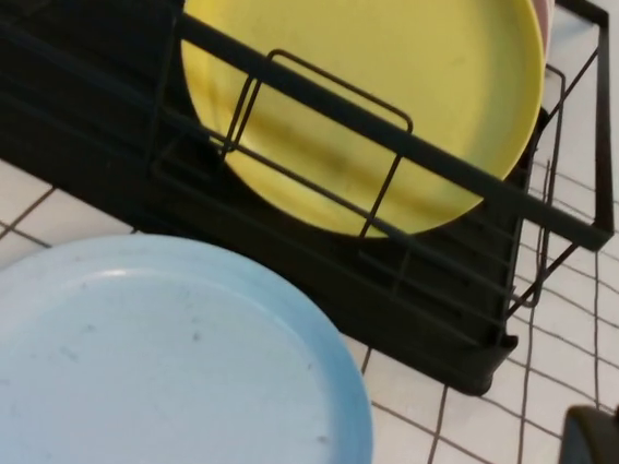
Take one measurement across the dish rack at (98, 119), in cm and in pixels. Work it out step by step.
Actual size ≈ 28.8 cm
Edges: (78, 197), (611, 197)
Size in pixels = 611 - 78 = 533 px
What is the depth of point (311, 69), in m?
0.36
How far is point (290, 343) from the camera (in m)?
0.36
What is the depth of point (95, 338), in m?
0.33
